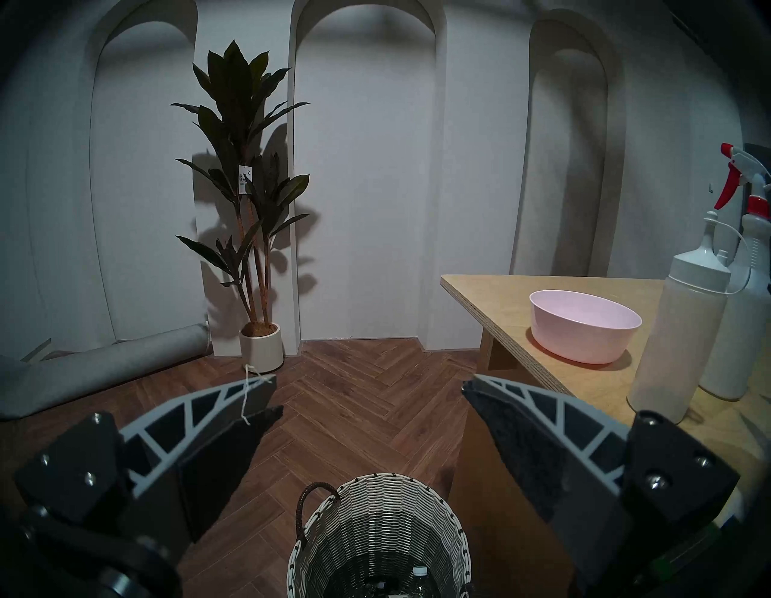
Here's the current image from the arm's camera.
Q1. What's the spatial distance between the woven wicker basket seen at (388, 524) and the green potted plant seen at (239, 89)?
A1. It comes to 1535 mm.

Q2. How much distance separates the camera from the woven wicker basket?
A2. It's about 615 mm away.

